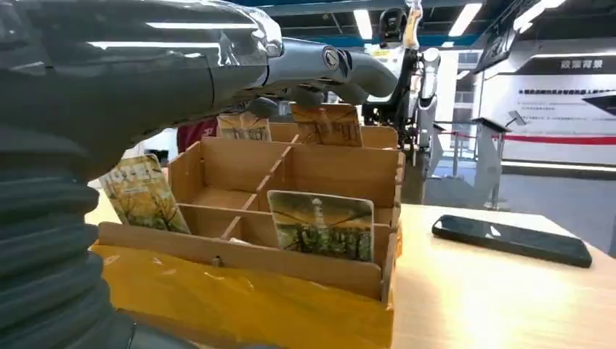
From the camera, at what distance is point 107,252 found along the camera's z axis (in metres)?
0.206

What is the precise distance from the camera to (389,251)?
156 mm

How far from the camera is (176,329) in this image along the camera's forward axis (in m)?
0.199

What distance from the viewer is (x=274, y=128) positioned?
11.81 inches
